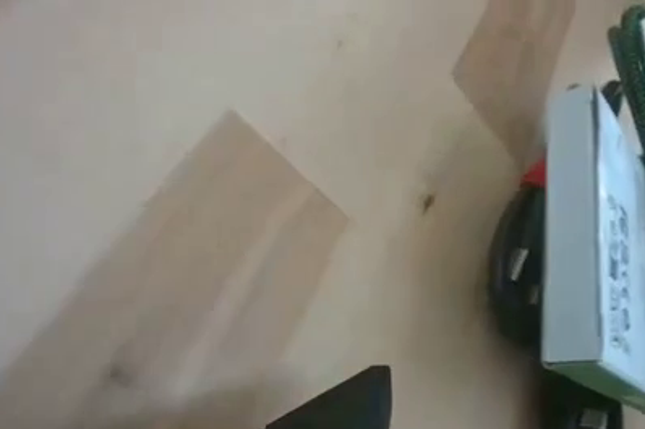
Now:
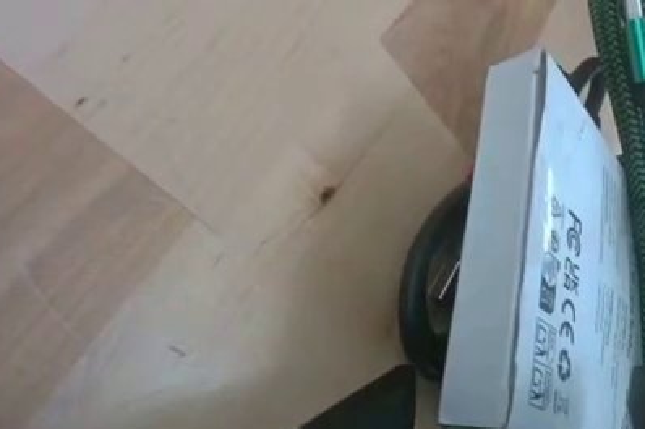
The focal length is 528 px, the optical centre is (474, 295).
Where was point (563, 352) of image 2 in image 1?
[624, 309]
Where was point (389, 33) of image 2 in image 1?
[457, 68]
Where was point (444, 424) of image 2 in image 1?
[549, 362]
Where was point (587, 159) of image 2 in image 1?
[625, 164]
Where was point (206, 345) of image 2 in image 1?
[366, 316]
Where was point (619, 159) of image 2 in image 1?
[642, 161]
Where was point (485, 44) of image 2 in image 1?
[521, 71]
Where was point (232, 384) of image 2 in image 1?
[383, 345]
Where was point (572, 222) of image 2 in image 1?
[621, 213]
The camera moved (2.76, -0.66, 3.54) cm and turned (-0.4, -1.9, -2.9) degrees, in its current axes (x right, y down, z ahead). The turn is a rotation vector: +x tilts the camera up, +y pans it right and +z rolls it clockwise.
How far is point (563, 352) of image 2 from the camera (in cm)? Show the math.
In image 1: (624, 309)
Lens distortion: small
Without the rotation = (624, 309) rotated by (0.4, 1.9, 2.9) degrees = (642, 314)
Disparity in x = 642 - 563 = 79 px
Pixels from centre = 642 - 474 = 168 px
Depth = (focal length * move right - pixels from centre * move ahead) / disparity = (528 * 2.76 - 168 * 3.54) / 79 = (1457.28 - 594.72) / 79 = 862.56 / 79 = 10.9 cm
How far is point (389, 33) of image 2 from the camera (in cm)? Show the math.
In image 1: (457, 68)
Lens distortion: small
Without the rotation = (457, 68) rotated by (0.4, 1.9, 2.9) degrees = (486, 64)
Disparity in x = 486 - 389 = 97 px
Pixels from centre = 486 - 474 = 12 px
Depth = (focal length * move right - pixels from centre * move ahead) / disparity = (528 * 2.76 - 12 * 3.54) / 97 = (1457.28 - 42.48) / 97 = 1414.8 / 97 = 14.6 cm
